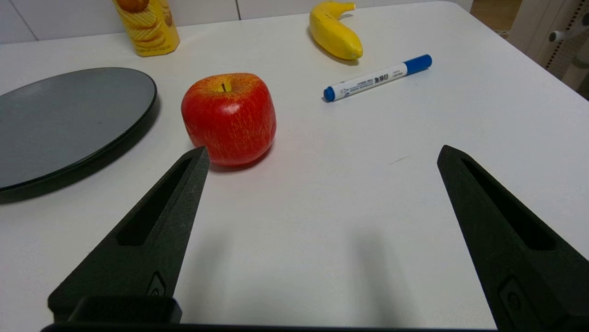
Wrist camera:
From where this photo was taken, how far away is pixel x=121, y=54 in cm?
48.2 centimetres
Locate an apple and estimate the distance from the camera (cm).
x=229, y=117, 22.4 centimetres
